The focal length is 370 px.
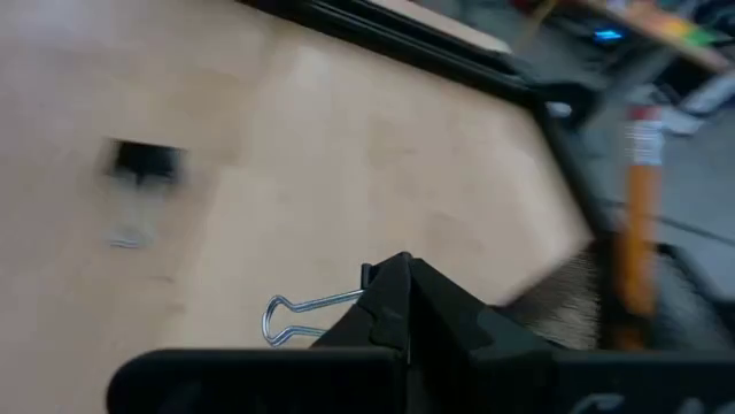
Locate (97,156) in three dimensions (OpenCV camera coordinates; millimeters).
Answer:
(-143, -27, 194)

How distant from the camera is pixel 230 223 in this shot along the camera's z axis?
199 millimetres

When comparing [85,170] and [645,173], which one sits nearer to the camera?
[645,173]

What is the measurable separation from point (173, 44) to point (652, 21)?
7.891ft

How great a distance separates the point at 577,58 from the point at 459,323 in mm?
4405

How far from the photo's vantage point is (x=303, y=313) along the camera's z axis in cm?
18.3

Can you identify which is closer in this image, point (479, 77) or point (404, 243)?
point (404, 243)

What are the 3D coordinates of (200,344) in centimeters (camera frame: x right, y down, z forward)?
(-7.2, 5.8, 15.7)

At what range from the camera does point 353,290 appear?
20.1 centimetres

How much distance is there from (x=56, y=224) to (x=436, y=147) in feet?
0.84

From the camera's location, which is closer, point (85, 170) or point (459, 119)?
point (85, 170)

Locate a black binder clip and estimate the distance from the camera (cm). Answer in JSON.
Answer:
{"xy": [301, 313], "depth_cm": 18.3}

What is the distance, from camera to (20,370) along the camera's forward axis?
0.430ft

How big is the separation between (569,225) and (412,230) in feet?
0.53

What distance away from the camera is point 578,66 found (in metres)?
3.48

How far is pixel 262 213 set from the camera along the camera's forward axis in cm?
21.0

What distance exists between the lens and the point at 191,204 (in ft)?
0.65

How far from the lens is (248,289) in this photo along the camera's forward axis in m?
0.18
